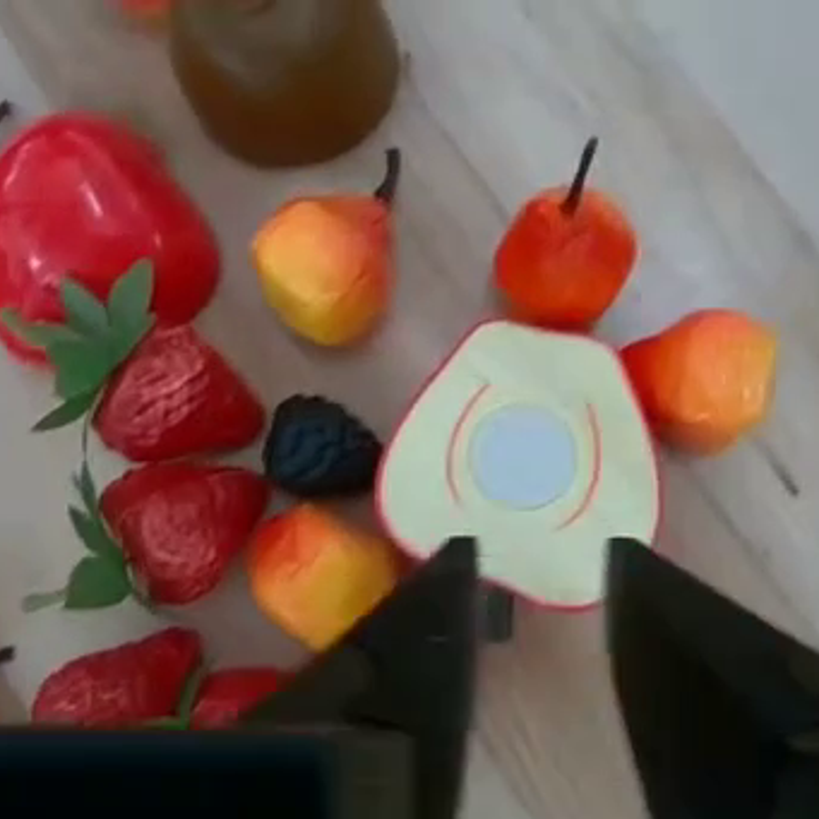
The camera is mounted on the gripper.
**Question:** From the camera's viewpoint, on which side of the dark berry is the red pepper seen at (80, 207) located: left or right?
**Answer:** left

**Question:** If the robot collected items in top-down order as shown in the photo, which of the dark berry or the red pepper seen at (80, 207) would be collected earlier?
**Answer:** the red pepper

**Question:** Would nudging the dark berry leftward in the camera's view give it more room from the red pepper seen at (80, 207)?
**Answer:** no

